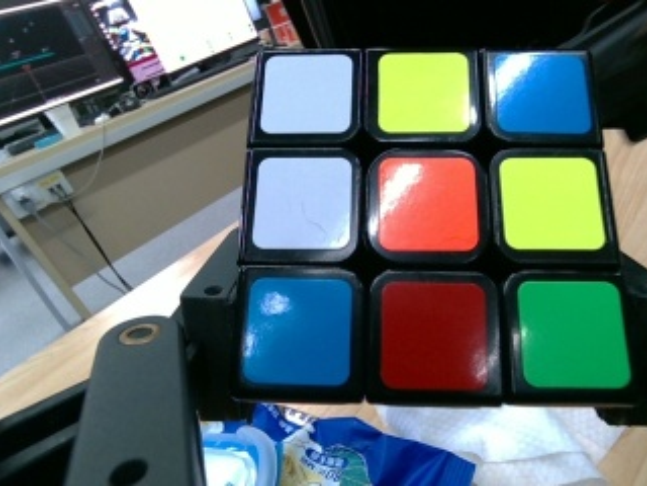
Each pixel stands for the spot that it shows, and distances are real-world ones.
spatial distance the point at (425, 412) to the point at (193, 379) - 0.193 metres
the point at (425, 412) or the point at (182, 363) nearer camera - The point at (182, 363)
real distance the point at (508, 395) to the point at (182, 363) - 0.051 metres
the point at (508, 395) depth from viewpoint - 0.069 metres
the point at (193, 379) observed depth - 0.075 metres
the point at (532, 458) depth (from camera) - 0.194 metres
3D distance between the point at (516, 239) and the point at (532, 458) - 0.171 metres
